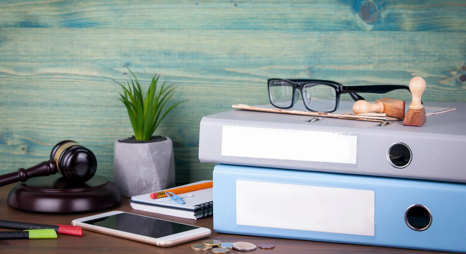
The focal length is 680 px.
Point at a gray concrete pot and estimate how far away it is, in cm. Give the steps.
Pixel: (143, 166)
Edges: (113, 173), (174, 161)
Size in pixels = √((174 − 113)² + (173 − 161)²) = 62 px
Physical size ≈ 8.1 cm
Depth = focal length × physical size ÷ size in pixels = 680 × 8.1 ÷ 62 = 88.8 cm
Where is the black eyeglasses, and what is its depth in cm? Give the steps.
Pixel: (318, 92)
Edges: (268, 93), (408, 89)
Size in pixels = √((408 − 268)² + (93 − 89)²) = 140 px
Physical size ≈ 16.4 cm
Depth = focal length × physical size ÷ size in pixels = 680 × 16.4 ÷ 140 = 79.7 cm
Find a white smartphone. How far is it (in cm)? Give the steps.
Pixel: (141, 228)
Edges: (73, 220), (210, 234)
Size in pixels = √((210 − 73)² + (234 − 220)²) = 138 px
Physical size ≈ 14.6 cm
Depth = focal length × physical size ÷ size in pixels = 680 × 14.6 ÷ 138 = 71.9 cm
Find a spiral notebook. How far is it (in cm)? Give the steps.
Pixel: (175, 209)
Edges: (131, 205), (212, 202)
Size in pixels = √((212 − 131)² + (205 − 202)²) = 81 px
Physical size ≈ 9.5 cm
Depth = focal length × physical size ÷ size in pixels = 680 × 9.5 ÷ 81 = 79.8 cm
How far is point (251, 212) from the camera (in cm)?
71.1
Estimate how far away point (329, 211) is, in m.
0.689
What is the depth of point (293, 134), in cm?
69.7
